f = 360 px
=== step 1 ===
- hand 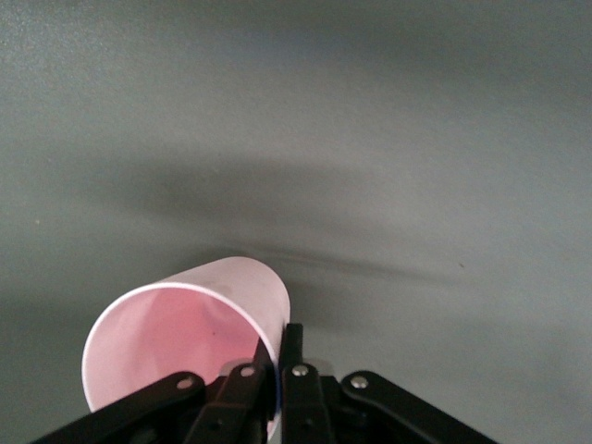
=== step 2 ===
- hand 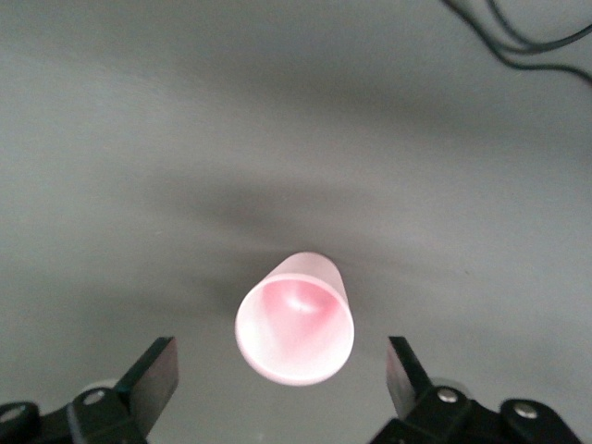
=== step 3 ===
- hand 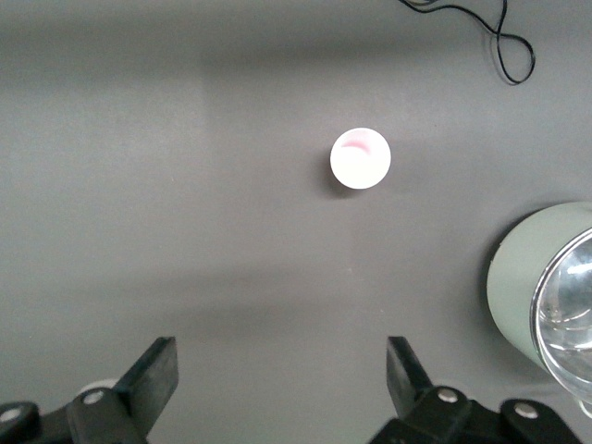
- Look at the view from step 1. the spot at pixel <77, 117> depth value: 200 mm.
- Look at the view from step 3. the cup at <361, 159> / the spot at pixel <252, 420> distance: 464 mm.
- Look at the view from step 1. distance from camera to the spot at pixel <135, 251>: 217 mm.
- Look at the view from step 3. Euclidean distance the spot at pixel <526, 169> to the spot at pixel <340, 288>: 329 mm.
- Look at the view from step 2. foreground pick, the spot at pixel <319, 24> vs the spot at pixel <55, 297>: The spot at pixel <319, 24>.
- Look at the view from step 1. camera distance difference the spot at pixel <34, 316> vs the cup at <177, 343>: 55 mm.
